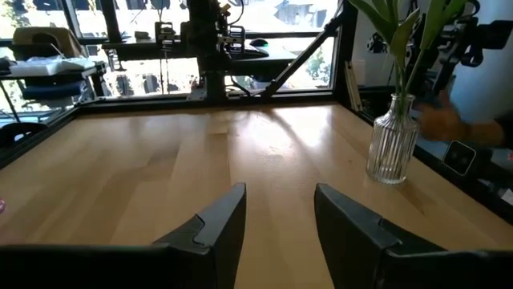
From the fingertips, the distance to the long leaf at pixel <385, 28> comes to 23.3 centimetres.
